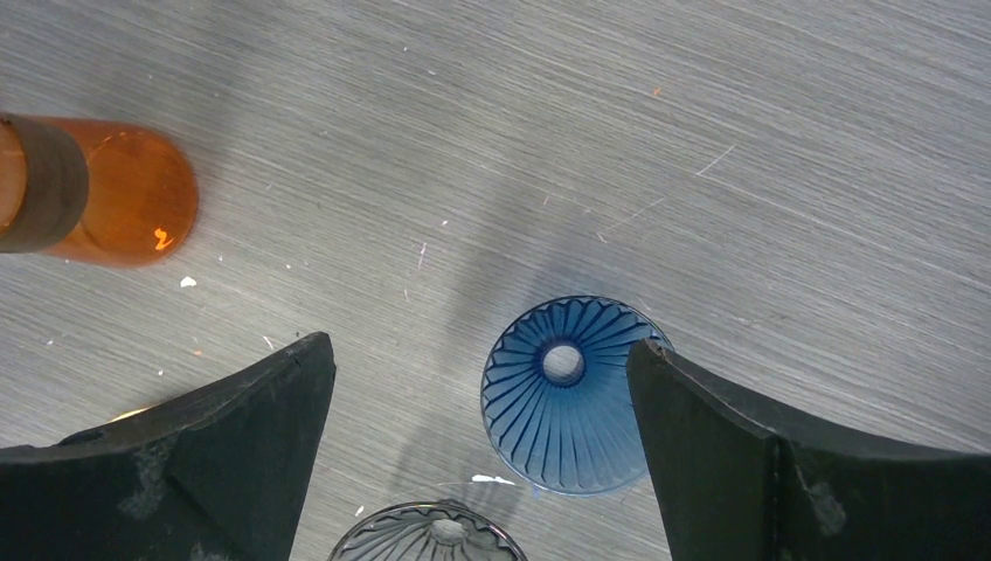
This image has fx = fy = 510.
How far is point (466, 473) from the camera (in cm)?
32.3
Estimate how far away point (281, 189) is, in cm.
31.7
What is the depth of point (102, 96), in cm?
31.9
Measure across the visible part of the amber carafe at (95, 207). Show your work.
Physical size ~ 7.5 cm
Edges: (92, 262), (101, 122)
Apparent size = sqrt((101 - 92)**2 + (262 - 122)**2) = 140 px
